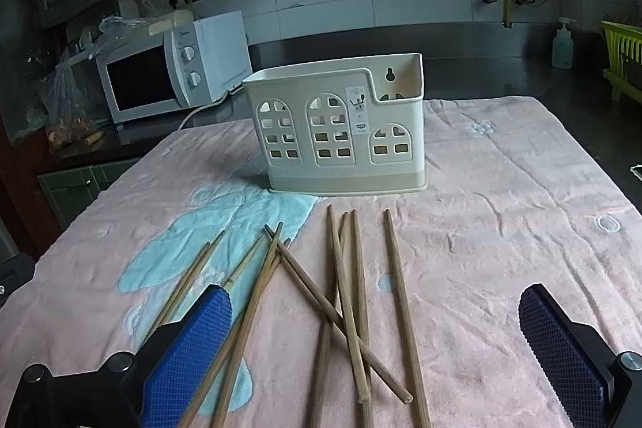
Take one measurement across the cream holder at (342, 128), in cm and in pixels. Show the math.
True size ≈ 15.7 cm
Edge pixels: (331, 60), (342, 194)
Apparent size = sqrt((342 - 331)^2 + (194 - 60)^2) = 134 px
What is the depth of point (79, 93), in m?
0.939
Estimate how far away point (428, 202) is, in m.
0.375
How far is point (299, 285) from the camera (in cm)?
29.6
